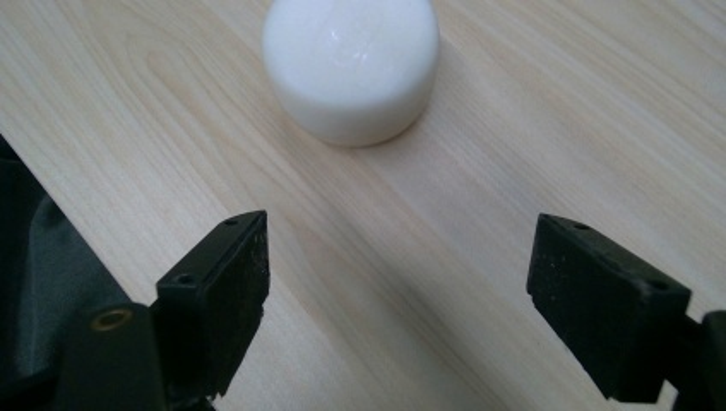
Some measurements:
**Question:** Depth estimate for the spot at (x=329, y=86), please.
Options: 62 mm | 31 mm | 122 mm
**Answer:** 122 mm

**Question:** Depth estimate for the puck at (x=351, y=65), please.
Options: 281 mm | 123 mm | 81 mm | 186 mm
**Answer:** 123 mm

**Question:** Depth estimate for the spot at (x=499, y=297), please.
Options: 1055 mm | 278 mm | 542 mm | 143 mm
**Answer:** 143 mm

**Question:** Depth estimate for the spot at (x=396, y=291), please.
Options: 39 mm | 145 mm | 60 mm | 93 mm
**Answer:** 145 mm

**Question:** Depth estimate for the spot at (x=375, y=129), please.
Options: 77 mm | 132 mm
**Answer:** 132 mm

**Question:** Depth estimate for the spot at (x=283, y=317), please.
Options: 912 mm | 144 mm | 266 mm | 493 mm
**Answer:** 144 mm

